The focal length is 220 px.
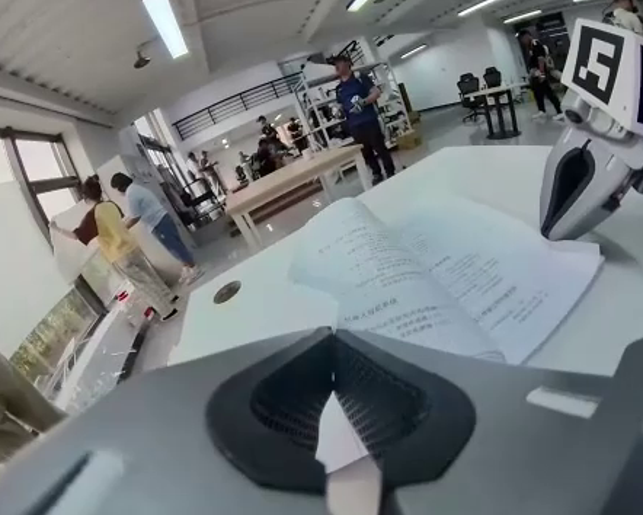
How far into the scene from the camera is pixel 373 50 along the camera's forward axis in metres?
3.331

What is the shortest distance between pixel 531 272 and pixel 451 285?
0.075 metres

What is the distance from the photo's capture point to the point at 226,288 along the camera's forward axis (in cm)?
39.4

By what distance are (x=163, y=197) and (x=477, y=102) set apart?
6.598m

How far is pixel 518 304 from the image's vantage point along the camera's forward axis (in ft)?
0.463

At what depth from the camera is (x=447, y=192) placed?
356 millimetres

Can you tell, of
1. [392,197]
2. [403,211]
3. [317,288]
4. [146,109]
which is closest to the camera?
[317,288]

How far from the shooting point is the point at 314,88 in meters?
3.253

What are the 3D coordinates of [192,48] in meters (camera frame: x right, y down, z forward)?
(-1.804, -2.737, 1.915)

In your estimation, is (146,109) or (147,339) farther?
(146,109)

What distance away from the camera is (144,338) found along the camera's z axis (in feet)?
6.313

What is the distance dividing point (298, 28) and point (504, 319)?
4735mm

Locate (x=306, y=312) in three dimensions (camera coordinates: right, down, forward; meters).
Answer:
(-0.018, 0.066, 0.265)

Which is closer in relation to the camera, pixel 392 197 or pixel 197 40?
pixel 392 197

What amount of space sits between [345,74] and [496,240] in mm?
2651

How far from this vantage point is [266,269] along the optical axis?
39.2 cm

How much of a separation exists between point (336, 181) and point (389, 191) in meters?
3.643

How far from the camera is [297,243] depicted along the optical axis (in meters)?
0.414

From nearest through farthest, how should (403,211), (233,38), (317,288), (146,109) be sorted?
(317,288), (403,211), (233,38), (146,109)

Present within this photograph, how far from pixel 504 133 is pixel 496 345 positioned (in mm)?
3987

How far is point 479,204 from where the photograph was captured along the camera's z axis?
0.278 m

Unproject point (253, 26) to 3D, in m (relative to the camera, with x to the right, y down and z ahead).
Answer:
(-1.061, -3.363, 2.120)
